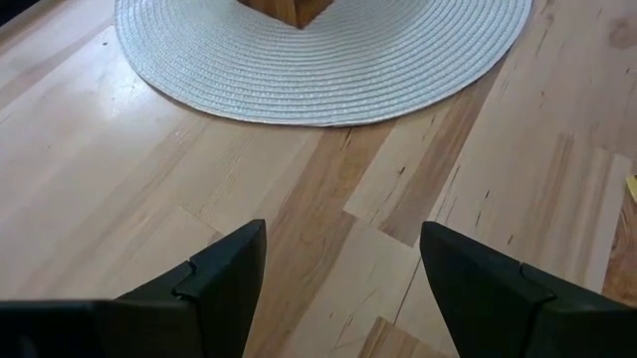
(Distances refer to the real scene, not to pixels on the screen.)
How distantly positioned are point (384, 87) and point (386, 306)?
0.472 feet

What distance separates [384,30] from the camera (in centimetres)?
25.1

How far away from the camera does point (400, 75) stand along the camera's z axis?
0.228 metres

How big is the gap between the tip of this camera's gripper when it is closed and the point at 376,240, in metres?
0.071

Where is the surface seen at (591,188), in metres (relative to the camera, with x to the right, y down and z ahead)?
(0.154, 0.004, 0.181)

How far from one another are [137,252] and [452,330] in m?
0.170

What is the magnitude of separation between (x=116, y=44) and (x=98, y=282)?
202mm

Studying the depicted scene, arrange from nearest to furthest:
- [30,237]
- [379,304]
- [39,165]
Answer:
[379,304] → [30,237] → [39,165]

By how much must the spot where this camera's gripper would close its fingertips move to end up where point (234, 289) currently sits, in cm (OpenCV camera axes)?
(-3.0, 0.6, -3.4)

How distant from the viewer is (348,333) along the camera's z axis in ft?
0.513

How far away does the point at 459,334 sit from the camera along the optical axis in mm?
84

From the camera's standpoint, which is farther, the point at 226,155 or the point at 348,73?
the point at 348,73

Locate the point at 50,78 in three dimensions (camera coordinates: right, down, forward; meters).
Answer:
(-0.218, -0.084, 0.257)

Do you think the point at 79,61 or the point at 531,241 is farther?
the point at 79,61

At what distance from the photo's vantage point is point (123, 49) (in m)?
0.266

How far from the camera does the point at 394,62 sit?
0.234m

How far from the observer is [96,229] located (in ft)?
0.631

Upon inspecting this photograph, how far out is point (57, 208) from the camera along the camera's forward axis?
0.659 feet

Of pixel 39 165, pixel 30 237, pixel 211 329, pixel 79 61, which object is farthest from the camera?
pixel 79 61

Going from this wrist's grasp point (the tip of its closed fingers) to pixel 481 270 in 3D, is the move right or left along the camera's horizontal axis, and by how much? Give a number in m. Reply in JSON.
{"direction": "right", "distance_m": 0.027}

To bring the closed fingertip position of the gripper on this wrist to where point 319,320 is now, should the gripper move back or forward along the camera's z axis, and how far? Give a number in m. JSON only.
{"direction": "forward", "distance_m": 0.050}

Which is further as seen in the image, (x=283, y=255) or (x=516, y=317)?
(x=283, y=255)

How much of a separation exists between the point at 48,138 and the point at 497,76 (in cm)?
32.1

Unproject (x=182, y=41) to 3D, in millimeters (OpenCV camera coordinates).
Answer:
(-114, -116, 264)

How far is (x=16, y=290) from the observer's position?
178mm

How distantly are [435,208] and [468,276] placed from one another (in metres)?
0.107

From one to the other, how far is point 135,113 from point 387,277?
0.679ft
